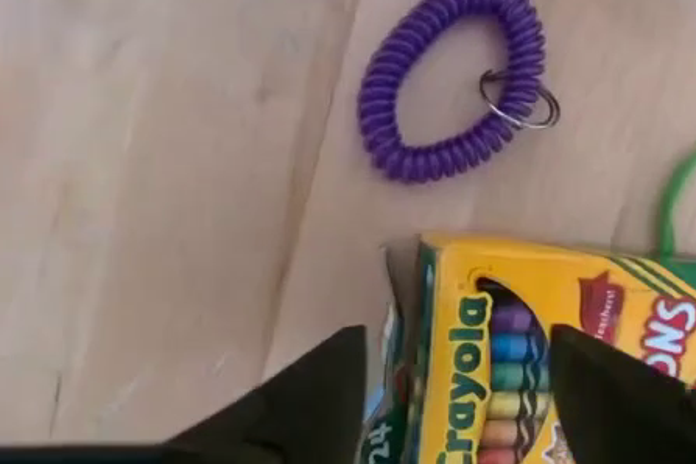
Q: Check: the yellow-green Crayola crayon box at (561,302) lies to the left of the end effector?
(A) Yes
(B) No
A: (B)
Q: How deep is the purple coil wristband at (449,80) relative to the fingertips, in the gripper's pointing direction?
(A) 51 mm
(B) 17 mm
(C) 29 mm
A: (A)
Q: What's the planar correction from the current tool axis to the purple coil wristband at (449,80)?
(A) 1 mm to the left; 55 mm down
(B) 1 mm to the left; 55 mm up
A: (B)
